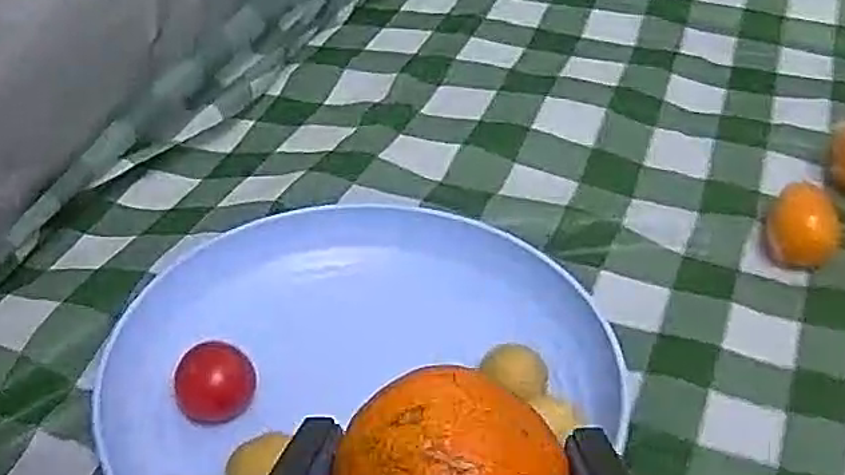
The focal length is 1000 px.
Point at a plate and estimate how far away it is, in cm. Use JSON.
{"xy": [332, 281], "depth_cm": 42.3}
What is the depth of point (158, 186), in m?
0.479
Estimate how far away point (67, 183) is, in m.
0.446
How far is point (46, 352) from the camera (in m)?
0.378
